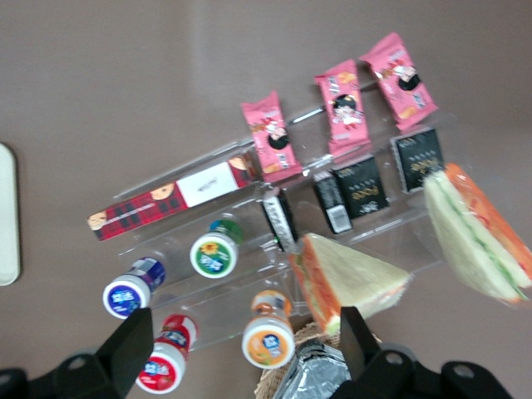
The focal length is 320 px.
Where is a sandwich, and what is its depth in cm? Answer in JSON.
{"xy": [338, 276], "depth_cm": 33.3}
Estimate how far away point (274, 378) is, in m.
0.550
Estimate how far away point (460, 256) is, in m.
0.342
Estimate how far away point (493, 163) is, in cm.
51.9
